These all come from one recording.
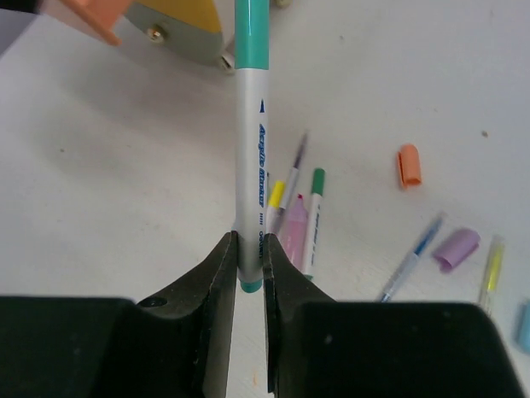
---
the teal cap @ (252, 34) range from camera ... 5 inches
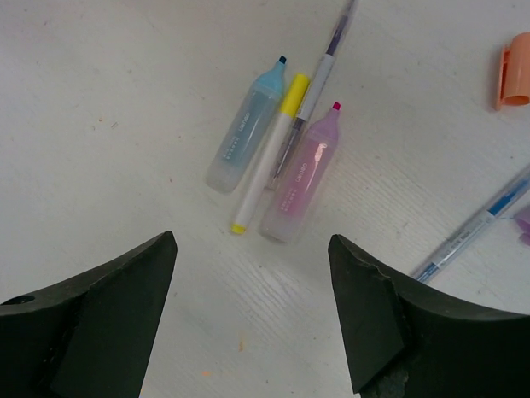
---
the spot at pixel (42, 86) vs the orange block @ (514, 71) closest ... The orange block @ (514, 71)
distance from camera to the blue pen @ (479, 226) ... 8 inches
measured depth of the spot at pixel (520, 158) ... 9 inches
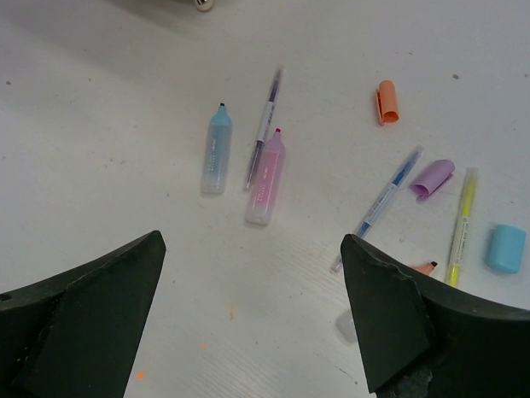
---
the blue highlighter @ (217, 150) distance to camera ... 14 inches
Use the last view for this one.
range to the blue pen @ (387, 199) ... 13 inches
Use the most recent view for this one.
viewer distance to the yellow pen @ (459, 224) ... 12 inches
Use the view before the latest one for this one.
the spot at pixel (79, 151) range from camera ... 11 inches
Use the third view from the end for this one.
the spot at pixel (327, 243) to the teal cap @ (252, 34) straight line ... 10 inches
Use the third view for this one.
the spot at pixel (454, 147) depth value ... 13 inches
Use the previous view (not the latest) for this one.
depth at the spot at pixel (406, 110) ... 9 inches
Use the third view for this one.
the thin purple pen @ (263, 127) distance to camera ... 14 inches
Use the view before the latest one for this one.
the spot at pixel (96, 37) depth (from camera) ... 11 inches
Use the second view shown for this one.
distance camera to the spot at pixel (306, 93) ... 9 inches
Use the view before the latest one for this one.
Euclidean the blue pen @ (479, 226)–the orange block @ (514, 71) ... 4 inches
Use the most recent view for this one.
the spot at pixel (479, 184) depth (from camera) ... 13 inches
